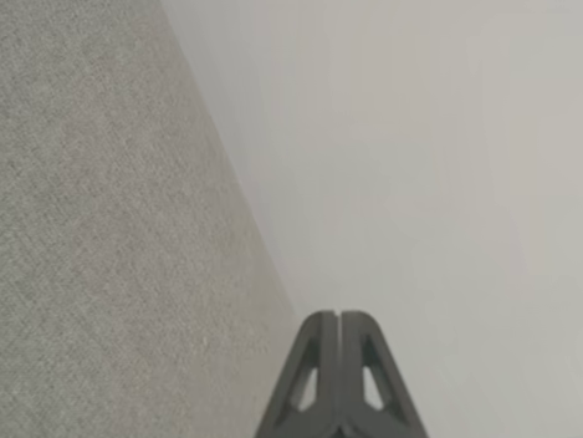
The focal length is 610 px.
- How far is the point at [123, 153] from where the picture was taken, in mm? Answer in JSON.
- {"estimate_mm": 285}
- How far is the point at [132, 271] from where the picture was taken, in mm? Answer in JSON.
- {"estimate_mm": 268}
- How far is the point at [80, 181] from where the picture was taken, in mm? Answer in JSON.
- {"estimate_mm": 249}
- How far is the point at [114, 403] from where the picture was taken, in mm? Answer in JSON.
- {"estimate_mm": 237}
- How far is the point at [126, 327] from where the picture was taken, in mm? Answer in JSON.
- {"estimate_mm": 254}
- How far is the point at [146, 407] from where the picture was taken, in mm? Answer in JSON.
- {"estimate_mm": 255}
